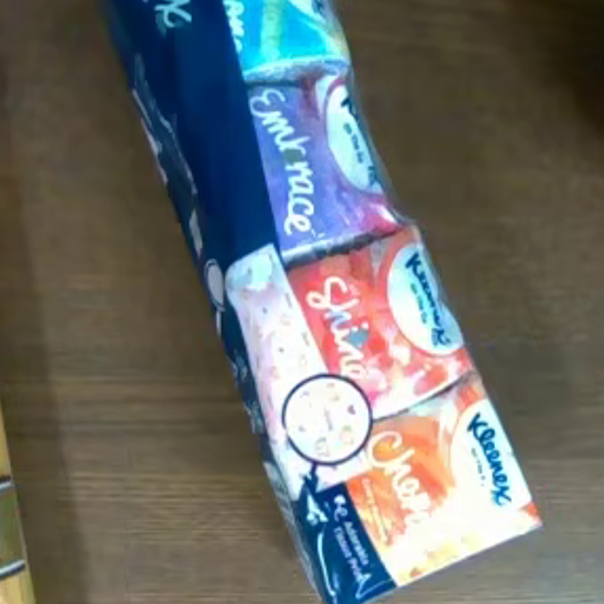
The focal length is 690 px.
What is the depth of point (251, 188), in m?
0.20
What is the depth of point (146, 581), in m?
0.25
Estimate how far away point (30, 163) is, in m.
0.26
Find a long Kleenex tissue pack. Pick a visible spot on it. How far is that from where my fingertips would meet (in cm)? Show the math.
Where the fingertips would meet: pixel (320, 568), depth ≈ 9.5 cm
Long Kleenex tissue pack: pixel (398, 482), depth ≈ 20.6 cm
Forward = object depth − fingertip depth = 20.6 − 9.5 = 11.1 cm
Right of the fingertips ≈ 2.2 cm
Down from the fingertips ≈ 1.4 cm
Straight-line distance = √(forward² + right² + down²) = √(11.1² + 2.2² + 1.4²) = 11.4 cm
